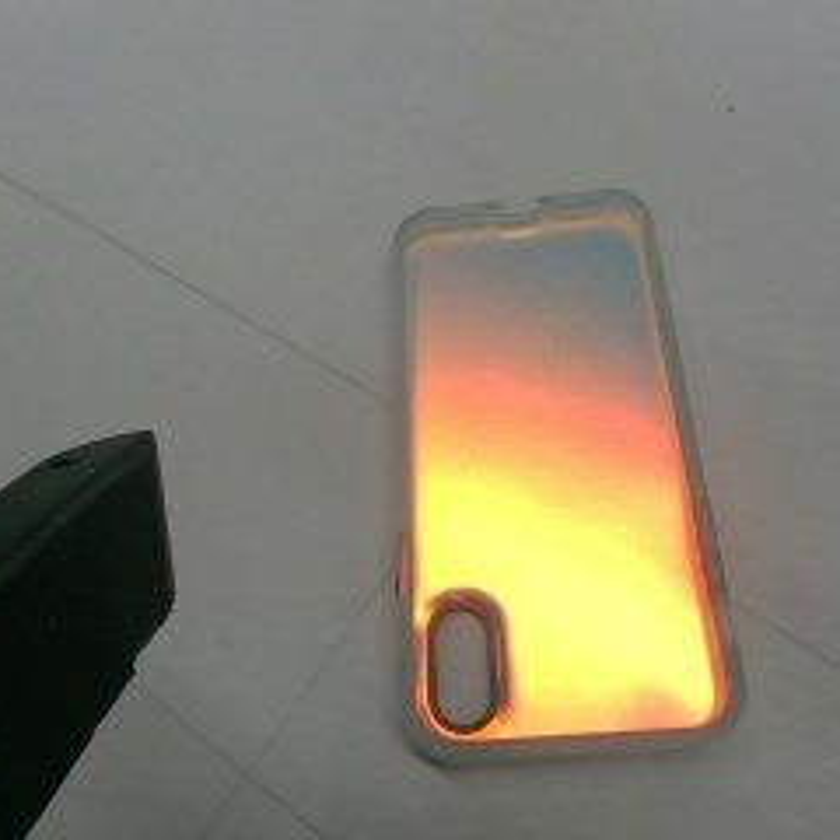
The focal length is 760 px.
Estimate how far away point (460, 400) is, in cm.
20.6
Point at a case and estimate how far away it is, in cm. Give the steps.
Location: (537, 631)
Opposite edges: (412, 488), (698, 462)
Size in pixels = √((698 − 412)² + (488 − 462)²) = 287 px
Physical size ≈ 7.3 cm
Distance from the camera = focal length × physical size / size in pixels = 760 × 7.3 / 287 = 19.3 cm
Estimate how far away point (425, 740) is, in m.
0.171
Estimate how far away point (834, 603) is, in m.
0.177
